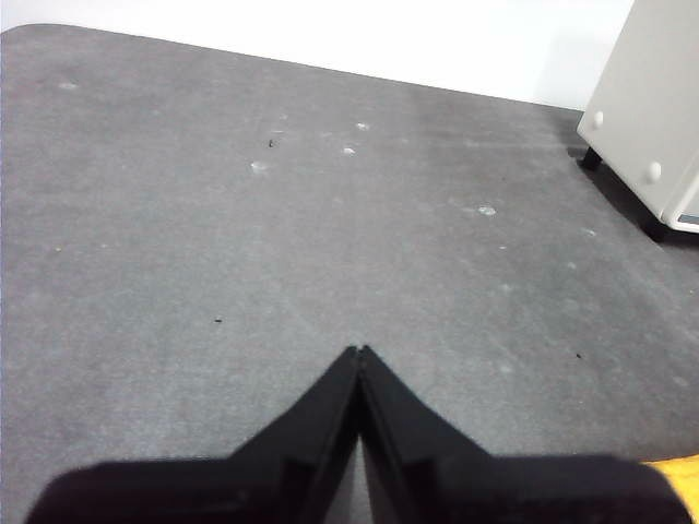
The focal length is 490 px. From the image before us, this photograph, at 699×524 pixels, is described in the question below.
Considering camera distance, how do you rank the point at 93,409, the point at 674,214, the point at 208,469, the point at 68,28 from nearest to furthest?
the point at 208,469
the point at 93,409
the point at 674,214
the point at 68,28

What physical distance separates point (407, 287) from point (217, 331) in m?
0.128

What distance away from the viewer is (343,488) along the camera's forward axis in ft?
0.326

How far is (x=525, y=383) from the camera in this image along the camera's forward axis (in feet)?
0.922

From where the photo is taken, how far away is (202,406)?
234 mm

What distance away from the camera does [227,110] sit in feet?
1.694

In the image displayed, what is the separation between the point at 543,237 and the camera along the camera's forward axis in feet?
1.372

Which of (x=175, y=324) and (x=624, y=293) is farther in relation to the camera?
(x=624, y=293)

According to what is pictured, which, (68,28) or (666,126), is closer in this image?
(666,126)

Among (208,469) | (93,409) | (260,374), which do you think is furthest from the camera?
(260,374)

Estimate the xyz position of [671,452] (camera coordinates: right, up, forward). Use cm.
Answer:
(16.4, -9.9, 26.0)

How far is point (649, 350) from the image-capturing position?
1.059ft

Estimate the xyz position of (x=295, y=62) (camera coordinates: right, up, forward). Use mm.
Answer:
(-86, 278, 691)

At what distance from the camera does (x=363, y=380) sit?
0.108 metres

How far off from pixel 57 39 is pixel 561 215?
609 mm

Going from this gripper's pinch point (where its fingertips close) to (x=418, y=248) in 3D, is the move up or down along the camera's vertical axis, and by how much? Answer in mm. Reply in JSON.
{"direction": "up", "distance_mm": 40}

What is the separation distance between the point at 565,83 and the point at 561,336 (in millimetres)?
543

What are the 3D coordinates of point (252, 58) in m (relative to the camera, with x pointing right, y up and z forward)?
(-0.142, 0.277, 0.674)

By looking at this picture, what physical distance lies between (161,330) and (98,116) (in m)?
0.283

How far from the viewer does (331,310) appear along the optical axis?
0.301m

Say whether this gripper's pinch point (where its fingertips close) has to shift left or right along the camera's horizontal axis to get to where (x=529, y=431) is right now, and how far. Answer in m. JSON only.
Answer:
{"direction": "right", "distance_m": 0.087}

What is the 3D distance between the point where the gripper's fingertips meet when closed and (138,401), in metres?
0.152

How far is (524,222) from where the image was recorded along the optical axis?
434mm

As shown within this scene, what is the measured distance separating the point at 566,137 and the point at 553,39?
0.159 m

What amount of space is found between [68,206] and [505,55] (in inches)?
23.68

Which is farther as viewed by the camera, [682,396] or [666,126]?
[666,126]

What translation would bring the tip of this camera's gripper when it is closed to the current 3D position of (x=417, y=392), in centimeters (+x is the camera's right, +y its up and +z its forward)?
(3.1, -3.9, 14.0)
